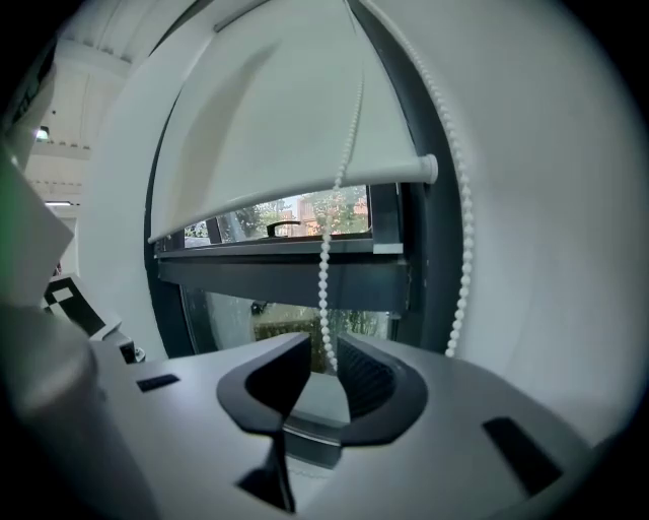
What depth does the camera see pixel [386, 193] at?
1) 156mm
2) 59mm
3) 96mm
1)

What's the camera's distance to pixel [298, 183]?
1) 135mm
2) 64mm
1)

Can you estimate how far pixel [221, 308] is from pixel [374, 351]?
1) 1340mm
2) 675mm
2)

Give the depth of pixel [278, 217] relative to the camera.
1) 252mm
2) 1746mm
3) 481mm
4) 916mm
3)

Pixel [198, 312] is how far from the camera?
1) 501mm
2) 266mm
1)

